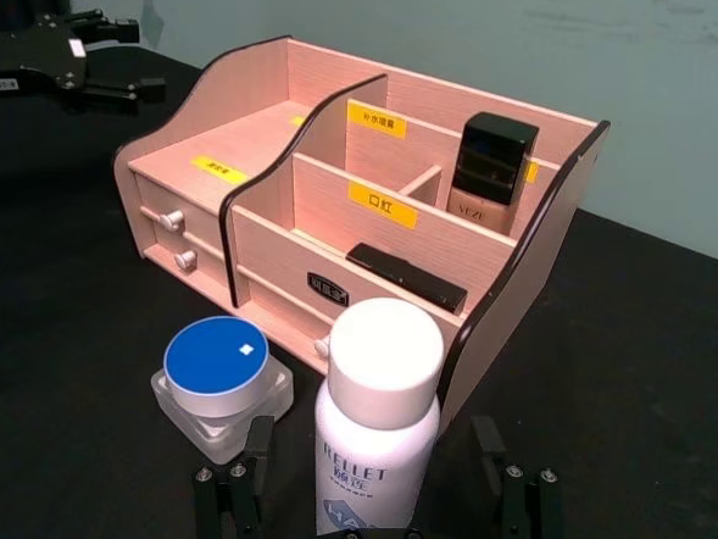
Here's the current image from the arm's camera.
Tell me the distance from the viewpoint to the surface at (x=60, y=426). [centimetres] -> approximately 27.1 centimetres
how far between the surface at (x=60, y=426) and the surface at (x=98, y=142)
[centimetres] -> approximately 38.8 centimetres
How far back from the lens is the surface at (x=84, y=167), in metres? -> approximately 0.502 metres
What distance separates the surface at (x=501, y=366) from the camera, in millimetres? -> approximately 325 millimetres
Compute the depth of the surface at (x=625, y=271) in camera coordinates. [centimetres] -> approximately 41.1 centimetres
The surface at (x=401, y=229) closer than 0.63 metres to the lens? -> yes
